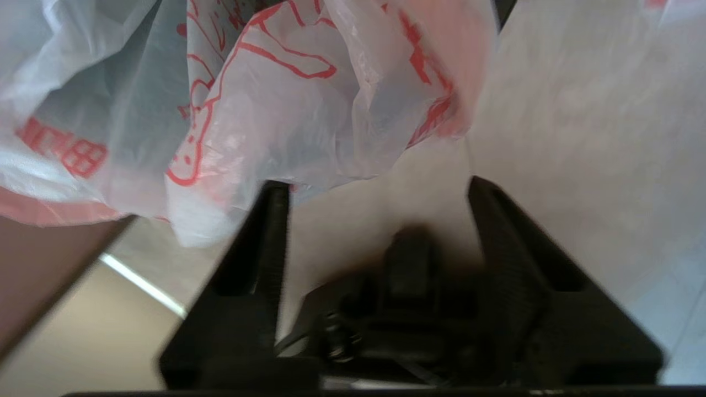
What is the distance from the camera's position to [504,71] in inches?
14.81

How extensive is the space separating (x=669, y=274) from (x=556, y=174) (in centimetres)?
23.7

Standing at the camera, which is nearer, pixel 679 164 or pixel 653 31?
pixel 653 31

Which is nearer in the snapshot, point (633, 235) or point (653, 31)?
point (653, 31)

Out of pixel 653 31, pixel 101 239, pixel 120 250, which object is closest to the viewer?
pixel 653 31

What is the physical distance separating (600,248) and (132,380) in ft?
3.364

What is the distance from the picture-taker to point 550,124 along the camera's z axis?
1.324 ft

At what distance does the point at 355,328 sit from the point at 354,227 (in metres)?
0.178

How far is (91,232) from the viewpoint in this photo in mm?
604

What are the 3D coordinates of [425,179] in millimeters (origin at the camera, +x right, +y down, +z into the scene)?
(99, -28, 490)

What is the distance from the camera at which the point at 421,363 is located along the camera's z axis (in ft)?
1.308

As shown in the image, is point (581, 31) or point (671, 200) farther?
point (671, 200)

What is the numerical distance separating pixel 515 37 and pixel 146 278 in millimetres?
889

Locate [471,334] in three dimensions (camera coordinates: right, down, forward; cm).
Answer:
(13.7, 15.6, 41.0)

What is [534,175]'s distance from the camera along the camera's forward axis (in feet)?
1.484

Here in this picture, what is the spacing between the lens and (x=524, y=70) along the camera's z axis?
14.61 inches

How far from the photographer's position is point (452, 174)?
476 mm

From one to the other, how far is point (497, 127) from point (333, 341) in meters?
0.326

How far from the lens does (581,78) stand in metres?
0.365

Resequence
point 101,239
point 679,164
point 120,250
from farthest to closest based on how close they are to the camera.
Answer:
point 120,250 → point 101,239 → point 679,164

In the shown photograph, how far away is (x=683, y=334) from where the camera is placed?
55.6cm

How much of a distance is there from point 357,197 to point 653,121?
36.5 centimetres

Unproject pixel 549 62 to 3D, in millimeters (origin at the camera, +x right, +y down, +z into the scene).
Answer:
(201, -141, 361)
